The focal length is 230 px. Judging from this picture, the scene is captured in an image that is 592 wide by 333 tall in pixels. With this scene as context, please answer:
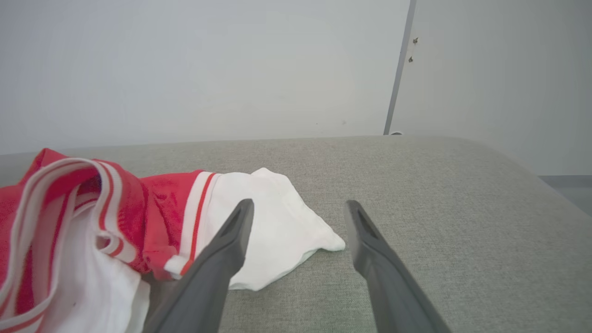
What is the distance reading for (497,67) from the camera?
50.5cm

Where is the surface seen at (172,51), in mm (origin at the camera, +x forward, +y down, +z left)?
(432, -221, 235)

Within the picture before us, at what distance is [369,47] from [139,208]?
1.546 ft

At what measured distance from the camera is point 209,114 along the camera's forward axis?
19.76 inches

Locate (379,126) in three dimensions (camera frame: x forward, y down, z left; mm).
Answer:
(540, -93, -200)

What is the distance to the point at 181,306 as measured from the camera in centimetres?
6.1

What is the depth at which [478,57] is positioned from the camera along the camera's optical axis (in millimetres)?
495

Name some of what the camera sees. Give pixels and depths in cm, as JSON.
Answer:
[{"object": "pale wall", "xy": [184, 69], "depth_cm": 45.0}]

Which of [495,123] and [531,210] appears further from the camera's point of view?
[495,123]

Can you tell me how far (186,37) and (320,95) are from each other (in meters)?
0.283

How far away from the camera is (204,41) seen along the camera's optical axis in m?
0.426

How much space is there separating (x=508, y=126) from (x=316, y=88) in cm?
53.0

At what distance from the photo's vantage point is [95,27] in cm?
40.0

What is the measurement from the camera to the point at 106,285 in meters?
0.130

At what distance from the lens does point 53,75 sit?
0.447m

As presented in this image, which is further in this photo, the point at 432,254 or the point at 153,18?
the point at 153,18

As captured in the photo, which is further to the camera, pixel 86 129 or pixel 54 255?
pixel 86 129

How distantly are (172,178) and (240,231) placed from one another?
0.163 metres
